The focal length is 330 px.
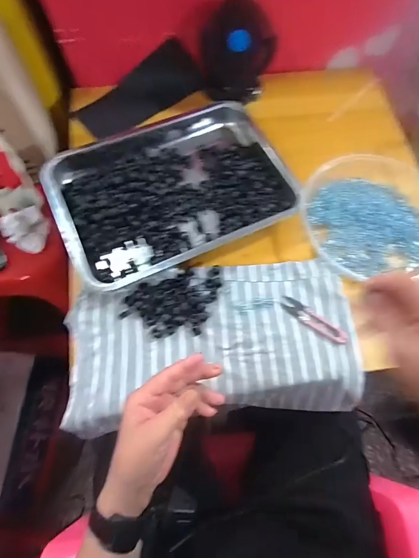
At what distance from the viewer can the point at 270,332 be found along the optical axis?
0.451 meters

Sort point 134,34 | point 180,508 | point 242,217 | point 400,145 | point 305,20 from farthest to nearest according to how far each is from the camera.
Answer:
point 305,20 > point 134,34 > point 400,145 > point 242,217 > point 180,508

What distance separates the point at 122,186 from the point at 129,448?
0.376m

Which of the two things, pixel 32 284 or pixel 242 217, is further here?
pixel 32 284

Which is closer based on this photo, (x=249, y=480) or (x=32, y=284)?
(x=249, y=480)

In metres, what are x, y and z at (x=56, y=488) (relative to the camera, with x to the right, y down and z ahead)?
(-0.395, 0.546, 0.839)

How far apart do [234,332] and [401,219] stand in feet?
1.047

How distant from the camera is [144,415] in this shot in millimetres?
326

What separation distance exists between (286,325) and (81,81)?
566mm

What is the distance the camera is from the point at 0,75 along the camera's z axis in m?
0.526

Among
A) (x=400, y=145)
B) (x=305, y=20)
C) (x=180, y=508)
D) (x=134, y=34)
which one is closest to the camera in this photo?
(x=180, y=508)

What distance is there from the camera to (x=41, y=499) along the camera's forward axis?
31.23 inches

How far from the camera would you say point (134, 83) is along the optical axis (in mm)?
638

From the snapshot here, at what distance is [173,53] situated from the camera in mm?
615

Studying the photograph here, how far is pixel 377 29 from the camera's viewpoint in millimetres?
706

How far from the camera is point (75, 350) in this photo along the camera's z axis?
0.444 meters

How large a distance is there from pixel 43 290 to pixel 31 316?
18.2cm

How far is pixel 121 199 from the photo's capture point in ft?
1.704

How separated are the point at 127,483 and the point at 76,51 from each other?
2.203 feet

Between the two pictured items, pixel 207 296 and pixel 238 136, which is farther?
pixel 238 136

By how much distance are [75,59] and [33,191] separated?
0.239m

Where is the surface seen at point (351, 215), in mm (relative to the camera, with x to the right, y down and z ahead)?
(225, -99, 517)

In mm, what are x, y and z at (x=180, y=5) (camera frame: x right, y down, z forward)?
(-54, -516, 667)
